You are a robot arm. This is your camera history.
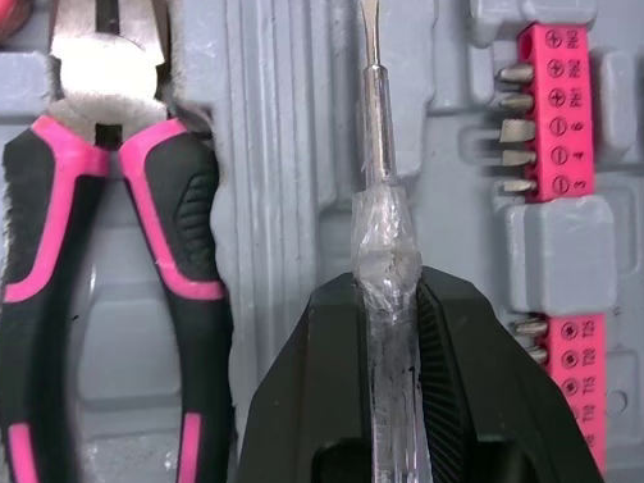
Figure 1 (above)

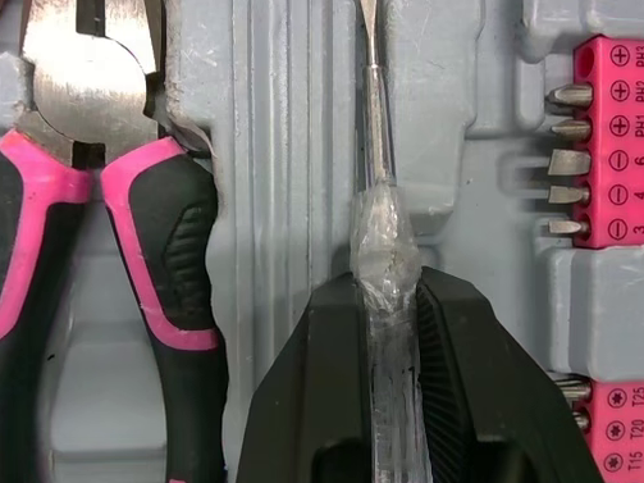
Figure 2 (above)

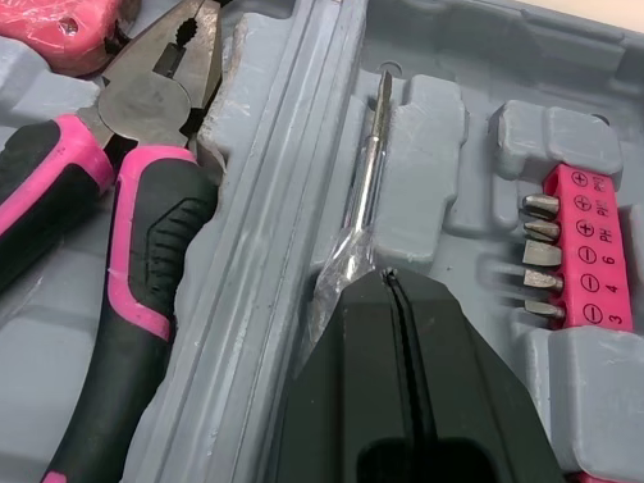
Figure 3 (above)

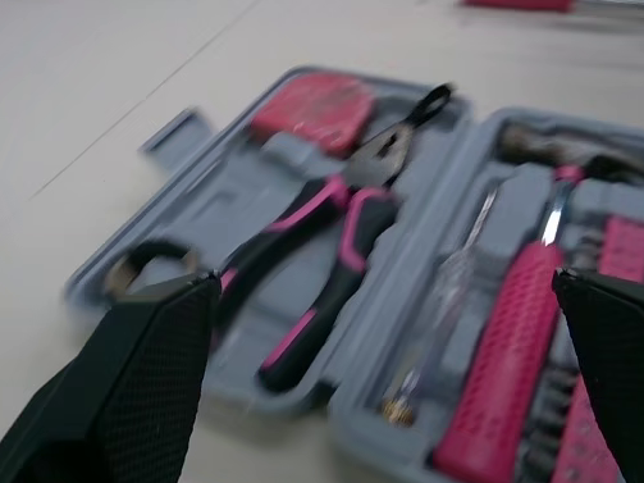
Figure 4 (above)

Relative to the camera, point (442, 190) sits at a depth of 22.8 centimetres.
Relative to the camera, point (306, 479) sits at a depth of 16.4 centimetres.
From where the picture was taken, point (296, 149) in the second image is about 10.4 centimetres away.
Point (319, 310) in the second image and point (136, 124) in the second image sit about 5.4 centimetres from each other.
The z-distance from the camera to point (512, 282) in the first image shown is 12.8 centimetres.
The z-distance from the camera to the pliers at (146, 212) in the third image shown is 10.8 centimetres.
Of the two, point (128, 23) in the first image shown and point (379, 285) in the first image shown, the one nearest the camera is point (379, 285) in the first image shown.
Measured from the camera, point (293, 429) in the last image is 17.5 centimetres away.
